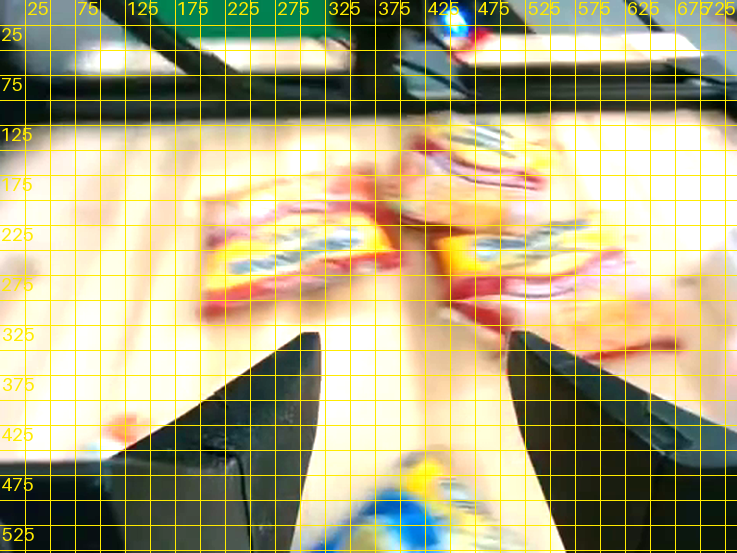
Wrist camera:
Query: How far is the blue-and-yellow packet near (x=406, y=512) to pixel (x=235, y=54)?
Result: The real-world distance between the blue-and-yellow packet near (x=406, y=512) and pixel (x=235, y=54) is approximately 585mm.
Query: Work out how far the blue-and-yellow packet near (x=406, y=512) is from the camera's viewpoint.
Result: From the lens, the blue-and-yellow packet near (x=406, y=512) is about 221mm away.
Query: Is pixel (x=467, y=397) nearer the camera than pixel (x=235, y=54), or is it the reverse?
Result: In the comparison between pixel (x=467, y=397) and pixel (x=235, y=54), the closer to the camera is pixel (x=467, y=397).
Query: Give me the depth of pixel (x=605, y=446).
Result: The camera is separated from pixel (x=605, y=446) by 69mm.
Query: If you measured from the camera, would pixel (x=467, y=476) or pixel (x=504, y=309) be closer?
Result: Of pixel (x=504, y=309) and pixel (x=467, y=476), the one nearer the lens is pixel (x=467, y=476).
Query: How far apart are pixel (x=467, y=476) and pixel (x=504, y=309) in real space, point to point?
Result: Going straight from pixel (x=467, y=476) to pixel (x=504, y=309) covers 103mm.
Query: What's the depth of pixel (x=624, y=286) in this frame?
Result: The z-distance from the camera to pixel (x=624, y=286) is 317mm.
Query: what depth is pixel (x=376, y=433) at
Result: In camera coordinates, pixel (x=376, y=433) has a depth of 285mm.
